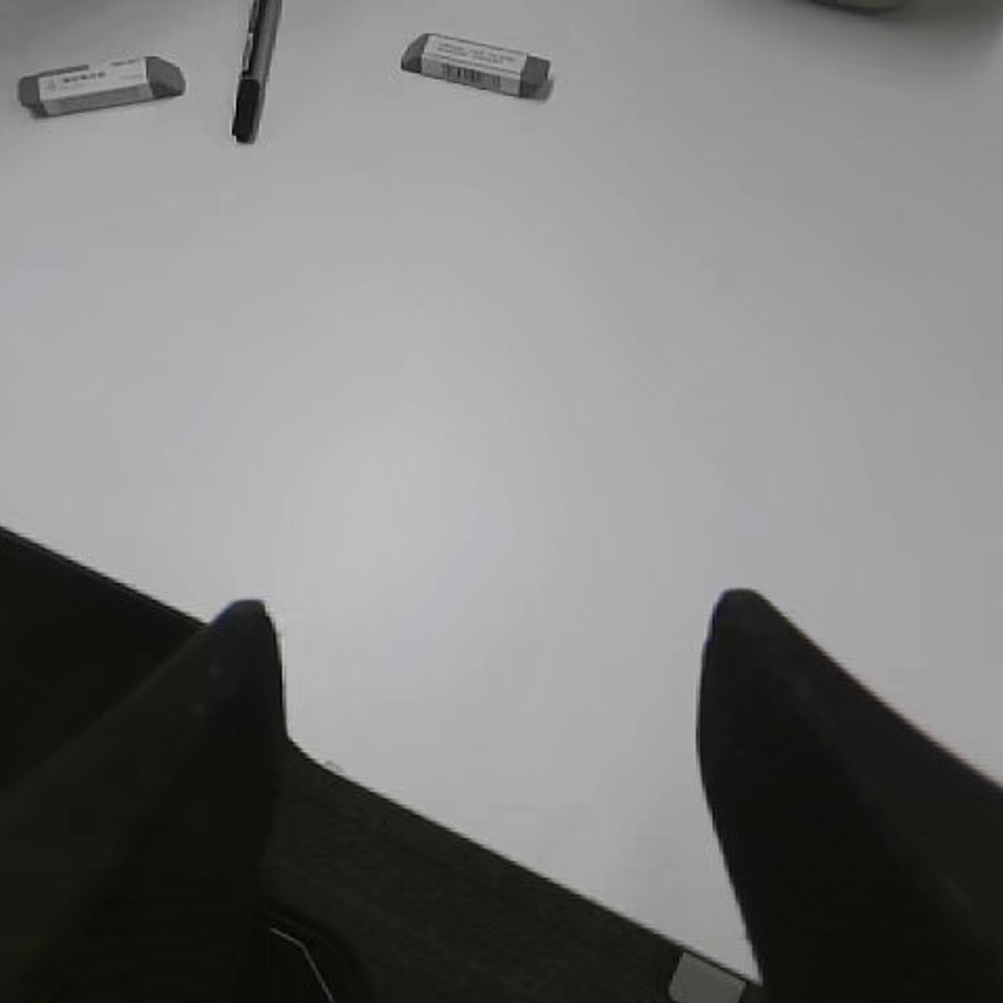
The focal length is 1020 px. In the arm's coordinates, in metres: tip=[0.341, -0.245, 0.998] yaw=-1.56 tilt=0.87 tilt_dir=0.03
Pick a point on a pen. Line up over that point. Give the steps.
Pen: pixel (260, 72)
Where the gripper would land: (503, 850)
Offset right in the image ~ -0.098 m
Offset up in the image ~ 0.312 m
Image right, in the arm's axes = (cos(yaw), sin(yaw)) = (cos(-1.56), sin(-1.56)) = (0.011, -1.000)
Image up, in the arm's axes = (-sin(yaw), cos(yaw)) = (1.000, 0.011)
Move = offset right * image right + offset up * image up = -0.098 * (0.011, -1.000) + 0.312 * (1.000, 0.011) = (0.311, 0.101) m
Target = tip + move = (0.341, -0.245) + (0.311, 0.101) = (0.652, -0.144) m
Distance to move = sqrt(0.311**2 + 0.101**2) = 0.327 m
Lined up to begin with (within 0.02 m)? 0.327 >= 0.02, so no
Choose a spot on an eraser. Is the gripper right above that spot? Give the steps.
Eraser: pixel (124, 82)
Where the gripper would land: (503, 850)
Offset right in the image ~ -0.152 m
Offset up in the image ~ 0.302 m
Image right, in the arm's axes = (cos(yaw), sin(yaw)) = (cos(-1.56), sin(-1.56)) = (0.011, -1.000)
Image up, in the arm's axes = (-sin(yaw), cos(yaw)) = (1.000, 0.011)
Move = offset right * image right + offset up * image up = -0.152 * (0.011, -1.000) + 0.302 * (1.000, 0.011) = (0.300, 0.155) m
Target = tip + move = (0.341, -0.245) + (0.300, 0.155) = (0.641, -0.090) m
Distance to move = sqrt(0.300**2 + 0.155**2) = 0.338 m
Lined up (within 0.02 m)? 0.338 >= 0.02, so no
